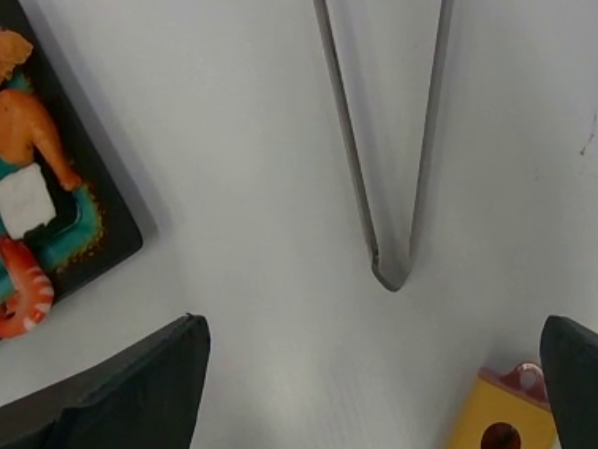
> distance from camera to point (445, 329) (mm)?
approx. 348 millimeters
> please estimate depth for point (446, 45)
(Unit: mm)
approx. 358 millimeters
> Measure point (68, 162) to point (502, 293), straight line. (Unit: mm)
approx. 276 millimeters
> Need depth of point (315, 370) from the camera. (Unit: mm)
approx. 370 millimeters
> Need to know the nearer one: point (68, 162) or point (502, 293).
point (502, 293)
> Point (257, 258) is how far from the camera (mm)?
approx. 387 millimeters
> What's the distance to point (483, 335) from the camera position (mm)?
approx. 341 millimeters
